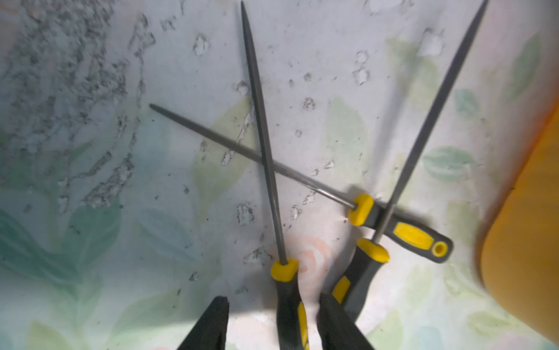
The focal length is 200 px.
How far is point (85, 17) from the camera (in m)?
0.083
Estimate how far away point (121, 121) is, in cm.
9.0
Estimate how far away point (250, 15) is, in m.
0.090
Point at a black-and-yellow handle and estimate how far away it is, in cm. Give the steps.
Position in the image: (290, 318)
Opposite edges: (277, 306), (302, 303)
Apparent span = sqrt((302 - 277)**2 + (306 - 303)**2) = 25 px
True span ~ 1.4 cm
Distance = focal length * true span / apparent span = 200 * 1.4 / 25 = 11.2 cm
